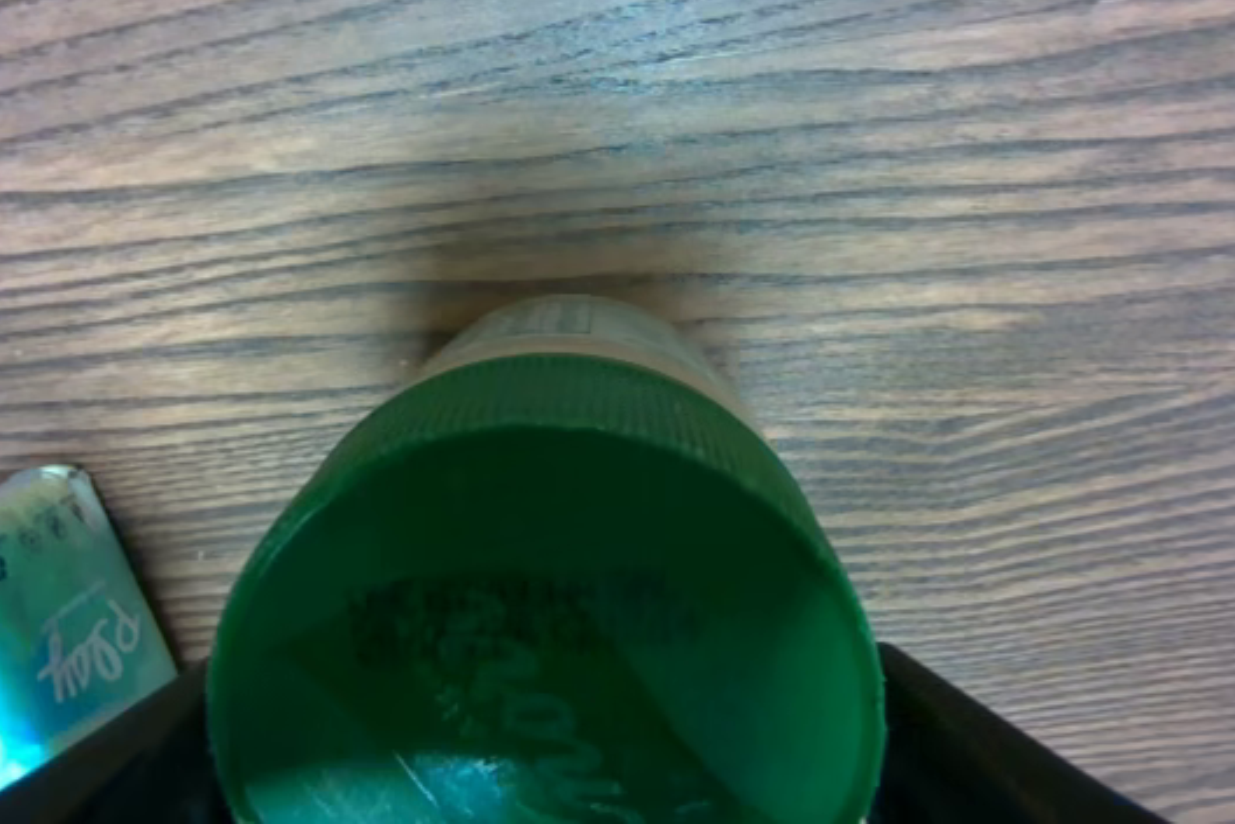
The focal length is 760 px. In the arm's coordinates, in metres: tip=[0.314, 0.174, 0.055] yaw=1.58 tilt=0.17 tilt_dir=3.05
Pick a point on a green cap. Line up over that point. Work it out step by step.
Green cap: at (547, 636)
Where the gripper would land: (582, 678)
Error right in the picture ≈ -0.004 m
Error up in the picture ≈ 0.021 m
Picture right, in the arm's axes = (cos(yaw), sin(yaw)) = (cos(1.58), sin(1.58)) = (-0.009, 1.000)
Picture up, in the arm's axes = (-sin(yaw), cos(yaw)) = (-1.000, -0.009)
Move = error right × picture right + error up × picture up = -0.004 × (-0.009, 1.000) + 0.021 × (-1.000, -0.009) = (-0.021, -0.004) m
Target = tip + move = (0.314, 0.174) + (-0.021, -0.004) = (0.293, 0.170) m
Distance to move = √((-0.021)² + (-0.004)²) = 0.021 m
Lined up before the move (within 0.02 m)? 0.021 ≥ 0.02, so no
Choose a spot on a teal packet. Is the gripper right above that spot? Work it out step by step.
Teal packet: at (8, 650)
Where the gripper would land: (582, 678)
Error right in the picture ≈ -0.093 m
Error up in the picture ≈ -0.011 m (as if seen from straight overhead; perspective puts the point's pixel above the landing spot)
Picture right, in the arm's axes = (cos(yaw), sin(yaw)) = (cos(1.58), sin(1.58)) = (-0.009, 1.000)
Picture up, in the arm's axes = (-sin(yaw), cos(yaw)) = (-1.000, -0.009)
Move = error right × picture right + error up × picture up = -0.093 × (-0.009, 1.000) + (-0.011) × (-1.000, -0.009) = (0.012, -0.093) m
Target = tip + move = (0.314, 0.174) + (0.012, -0.093) = (0.326, 0.081) m
Distance to move = √(0.012² + (-0.093)²) = 0.094 m
Lined up (within 0.02 m)? 0.094 ≥ 0.02, so no
